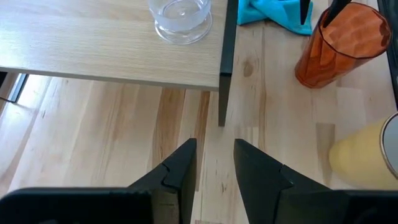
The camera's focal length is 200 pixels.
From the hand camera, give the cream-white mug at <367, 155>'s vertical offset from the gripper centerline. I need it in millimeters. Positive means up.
-70
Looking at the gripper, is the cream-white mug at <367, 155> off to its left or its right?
right
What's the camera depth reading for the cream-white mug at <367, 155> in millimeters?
234
